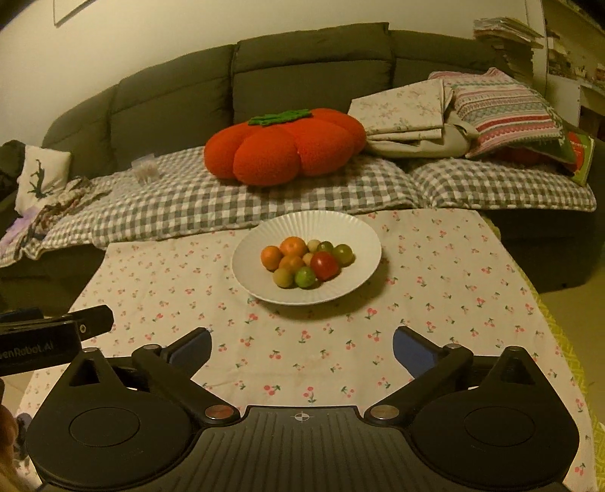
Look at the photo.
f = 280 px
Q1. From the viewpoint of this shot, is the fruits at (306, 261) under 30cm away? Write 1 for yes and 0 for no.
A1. 0

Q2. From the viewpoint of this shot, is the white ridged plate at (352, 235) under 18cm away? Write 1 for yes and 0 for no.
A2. 0

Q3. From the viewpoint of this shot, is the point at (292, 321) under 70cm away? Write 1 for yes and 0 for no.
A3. 1

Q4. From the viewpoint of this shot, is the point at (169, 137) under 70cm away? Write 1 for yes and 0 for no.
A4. 0

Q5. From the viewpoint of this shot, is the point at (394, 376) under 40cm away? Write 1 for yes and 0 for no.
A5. 1

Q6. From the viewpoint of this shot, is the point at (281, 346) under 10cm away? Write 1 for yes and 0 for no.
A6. 0

